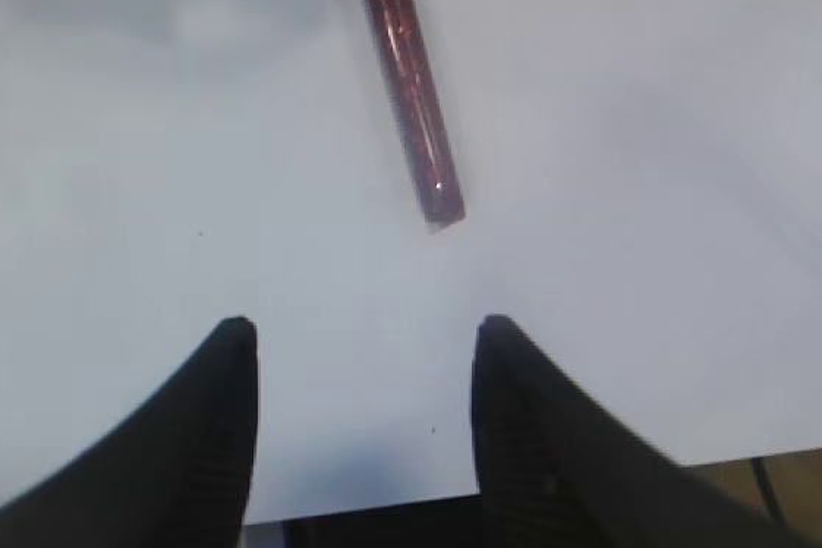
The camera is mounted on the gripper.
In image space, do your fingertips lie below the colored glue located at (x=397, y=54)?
Yes.
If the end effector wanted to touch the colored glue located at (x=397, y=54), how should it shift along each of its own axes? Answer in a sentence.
To touch the colored glue located at (x=397, y=54), the robot must shift its gripper 1.1 centimeters right, 2.8 centimeters up and 11.9 centimeters forward.
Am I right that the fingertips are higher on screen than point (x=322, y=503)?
Yes.
